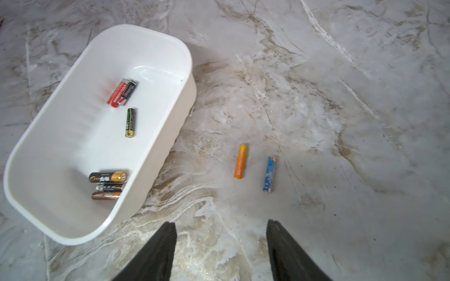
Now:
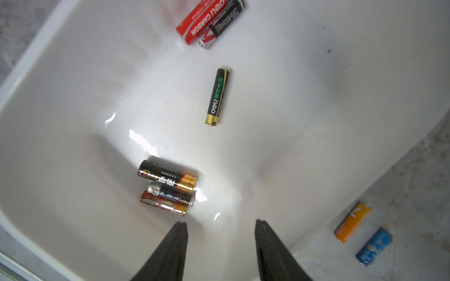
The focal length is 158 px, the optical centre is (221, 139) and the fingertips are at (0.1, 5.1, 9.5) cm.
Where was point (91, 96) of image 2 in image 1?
[65, 144]
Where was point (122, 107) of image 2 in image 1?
[85, 148]
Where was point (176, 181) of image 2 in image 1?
[109, 176]
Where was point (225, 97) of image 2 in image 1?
[135, 121]
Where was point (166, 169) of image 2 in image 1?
[106, 171]
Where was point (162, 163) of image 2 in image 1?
[105, 170]
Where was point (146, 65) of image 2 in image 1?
[95, 123]
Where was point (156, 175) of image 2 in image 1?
[98, 177]
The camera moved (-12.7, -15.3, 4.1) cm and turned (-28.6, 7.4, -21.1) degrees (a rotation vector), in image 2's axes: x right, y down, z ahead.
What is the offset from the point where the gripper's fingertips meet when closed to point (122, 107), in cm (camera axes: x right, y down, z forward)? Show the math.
Match in image 1: (85, 148)
Lens distortion: small
Without the rotation = (85, 148) rotated by (28.6, -7.4, 21.1) degrees = (33, -18)
Disparity in y = -18 - 107 = -125 px
Pixels from centre = -18 - 139 = -157 px
Depth = (focal length * move down - pixels from centre * move ahead) / disparity = (158 * (-15.3) - (-157) * 4.1) / (-125) = (-2417.4 - (-643.7)) / (-125) = -1773.7 / (-125) = 14.2 cm
Right of the camera: about -8.9 cm
Down from the camera: about -2.7 cm
Offset = (right, down, depth) - fingertips = (-8.9, -2.7, 14.2) - (0.1, 5.1, 9.5) = (-9.0, -7.8, 4.7) cm
Between the fingers? no
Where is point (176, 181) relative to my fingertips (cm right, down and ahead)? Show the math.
Match in image 1: (109, 176)
Lens distortion: small
Without the rotation = (109, 176) rotated by (28.6, -7.4, 21.1) degrees = (73, 39)
Disparity in y = 39 - 181 = -142 px
Pixels from centre = 39 - 139 = -100 px
Depth = (focal length * move down - pixels from centre * move ahead) / disparity = (158 * (-15.3) - (-100) * 4.1) / (-142) = (-2417.4 - (-410)) / (-142) = -2007.4 / (-142) = 14.1 cm
Right of the camera: about -4.1 cm
Down from the camera: about 3.5 cm
Offset = (right, down, depth) - fingertips = (-4.1, 3.5, 14.1) - (0.1, 5.1, 9.5) = (-4.2, -1.6, 4.6) cm
Between the fingers? no
